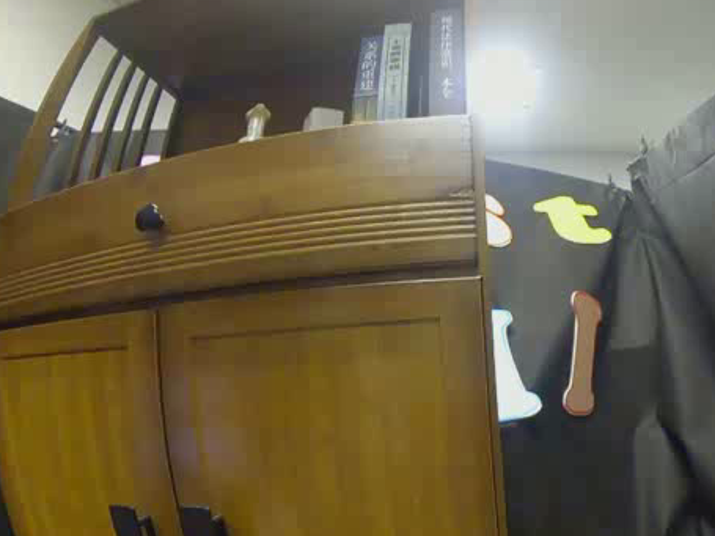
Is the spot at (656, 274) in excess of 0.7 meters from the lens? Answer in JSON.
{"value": true}
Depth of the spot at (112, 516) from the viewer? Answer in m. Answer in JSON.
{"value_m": 0.361}
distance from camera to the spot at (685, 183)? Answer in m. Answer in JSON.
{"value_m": 1.173}
